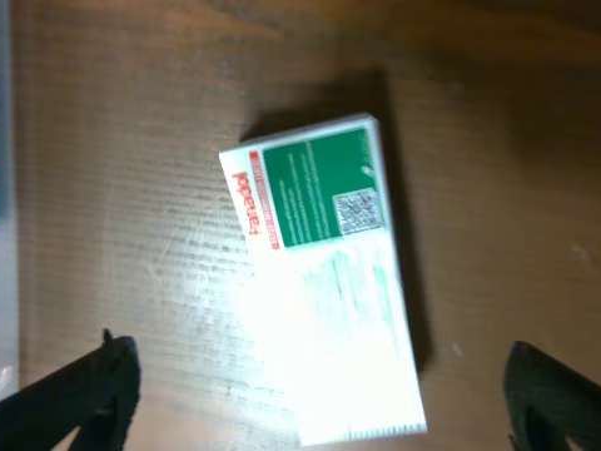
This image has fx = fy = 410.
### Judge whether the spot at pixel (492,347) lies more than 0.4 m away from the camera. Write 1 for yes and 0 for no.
0

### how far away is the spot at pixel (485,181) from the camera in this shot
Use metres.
0.151 m

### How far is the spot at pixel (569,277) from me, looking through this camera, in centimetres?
15.8 cm

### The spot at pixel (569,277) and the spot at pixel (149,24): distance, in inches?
7.4 in

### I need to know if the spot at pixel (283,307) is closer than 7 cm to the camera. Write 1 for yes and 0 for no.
0

